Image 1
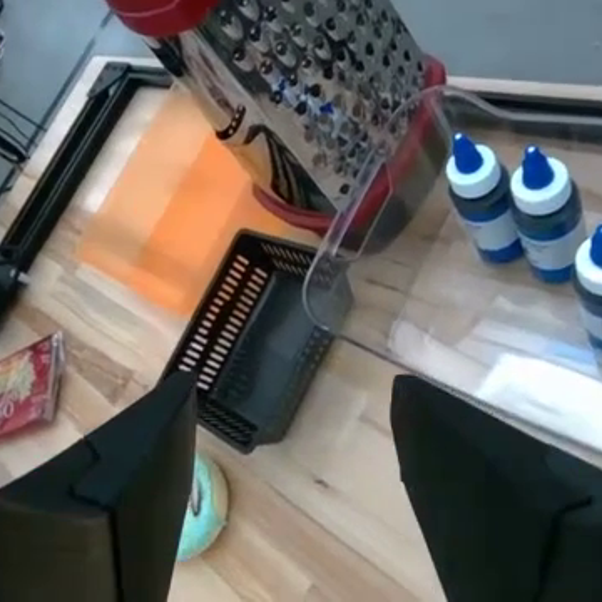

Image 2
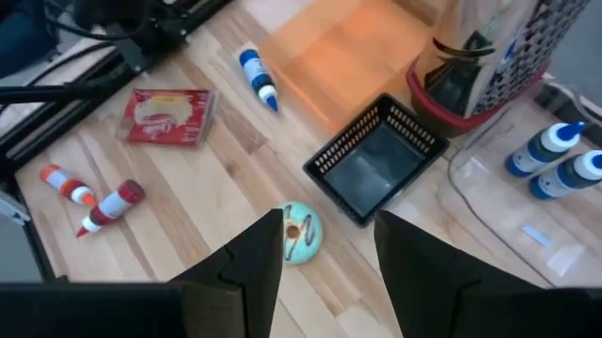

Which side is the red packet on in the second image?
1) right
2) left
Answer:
2)
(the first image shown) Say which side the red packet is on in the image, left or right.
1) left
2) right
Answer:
1)
